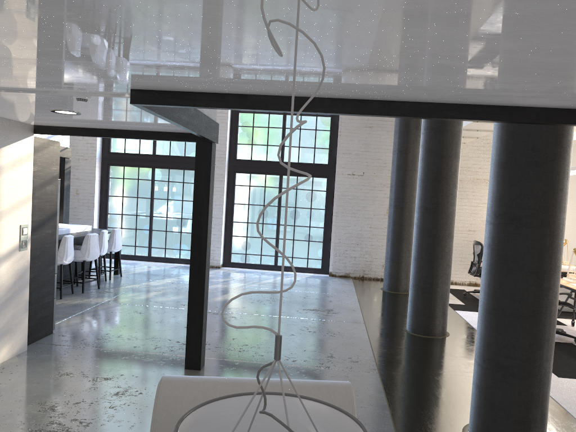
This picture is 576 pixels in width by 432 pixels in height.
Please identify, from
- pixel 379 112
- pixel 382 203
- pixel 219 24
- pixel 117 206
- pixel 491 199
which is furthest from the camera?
pixel 117 206

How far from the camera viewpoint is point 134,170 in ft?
38.5

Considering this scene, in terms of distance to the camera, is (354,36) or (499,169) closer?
(354,36)

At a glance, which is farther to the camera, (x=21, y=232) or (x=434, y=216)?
(x=434, y=216)

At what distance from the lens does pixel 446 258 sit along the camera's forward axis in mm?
6531

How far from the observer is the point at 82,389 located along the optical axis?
13.8 feet

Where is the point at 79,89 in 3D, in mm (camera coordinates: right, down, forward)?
(-1232, -792, 2949)

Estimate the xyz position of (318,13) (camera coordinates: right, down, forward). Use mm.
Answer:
(90, -632, 1499)

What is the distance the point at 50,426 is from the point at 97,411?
36 cm

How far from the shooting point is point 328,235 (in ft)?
37.3

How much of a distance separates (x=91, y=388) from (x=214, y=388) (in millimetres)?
2264

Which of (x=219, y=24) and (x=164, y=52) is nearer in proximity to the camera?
(x=219, y=24)

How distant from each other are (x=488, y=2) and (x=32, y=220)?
5030 millimetres

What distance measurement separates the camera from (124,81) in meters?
2.64

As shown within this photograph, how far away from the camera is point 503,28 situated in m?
1.54

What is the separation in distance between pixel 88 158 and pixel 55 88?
9167 millimetres

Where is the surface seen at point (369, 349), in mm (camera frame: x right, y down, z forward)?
(961, 1472, 5859)

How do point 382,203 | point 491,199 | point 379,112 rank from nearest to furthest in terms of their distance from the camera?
1. point 379,112
2. point 491,199
3. point 382,203

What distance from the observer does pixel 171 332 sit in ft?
19.9

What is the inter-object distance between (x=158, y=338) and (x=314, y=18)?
4901 mm

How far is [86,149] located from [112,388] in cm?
846

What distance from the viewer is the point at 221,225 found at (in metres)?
11.3

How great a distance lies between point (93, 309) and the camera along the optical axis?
695 centimetres
